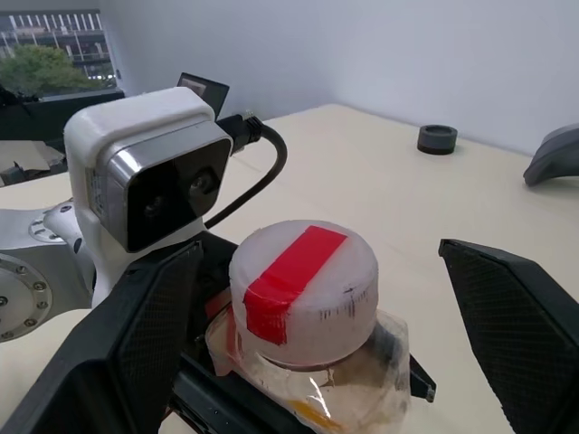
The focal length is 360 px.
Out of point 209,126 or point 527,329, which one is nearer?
point 527,329

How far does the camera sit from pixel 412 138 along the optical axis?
657mm

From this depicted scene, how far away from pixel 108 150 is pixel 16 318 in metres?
0.144

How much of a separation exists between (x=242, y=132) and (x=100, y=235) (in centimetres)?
7.0

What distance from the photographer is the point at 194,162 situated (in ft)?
0.376

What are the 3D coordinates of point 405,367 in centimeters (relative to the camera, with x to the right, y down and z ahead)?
(3.4, 4.3, 10.1)

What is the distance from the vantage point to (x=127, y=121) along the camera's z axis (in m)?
0.102

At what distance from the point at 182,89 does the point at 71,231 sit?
10.2cm

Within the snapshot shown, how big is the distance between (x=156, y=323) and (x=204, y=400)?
0.057m

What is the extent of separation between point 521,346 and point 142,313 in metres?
0.073

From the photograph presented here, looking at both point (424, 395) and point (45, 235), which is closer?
point (424, 395)

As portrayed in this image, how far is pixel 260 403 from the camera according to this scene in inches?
4.06

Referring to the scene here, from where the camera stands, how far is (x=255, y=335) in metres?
0.088

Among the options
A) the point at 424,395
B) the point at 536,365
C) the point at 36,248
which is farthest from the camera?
the point at 36,248

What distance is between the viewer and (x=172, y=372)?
79 mm

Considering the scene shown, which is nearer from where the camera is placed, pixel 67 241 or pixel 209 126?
pixel 209 126

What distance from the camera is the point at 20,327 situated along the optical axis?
0.616 feet

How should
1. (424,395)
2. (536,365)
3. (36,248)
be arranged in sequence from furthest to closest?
(36,248) > (424,395) > (536,365)

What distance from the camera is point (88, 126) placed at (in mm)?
97

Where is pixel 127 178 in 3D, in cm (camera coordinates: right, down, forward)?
(-4.3, -1.1, 9.7)

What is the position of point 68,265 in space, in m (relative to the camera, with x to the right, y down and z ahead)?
(-0.111, 0.024, 0.181)

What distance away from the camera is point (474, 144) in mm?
624

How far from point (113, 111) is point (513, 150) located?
66.0 centimetres
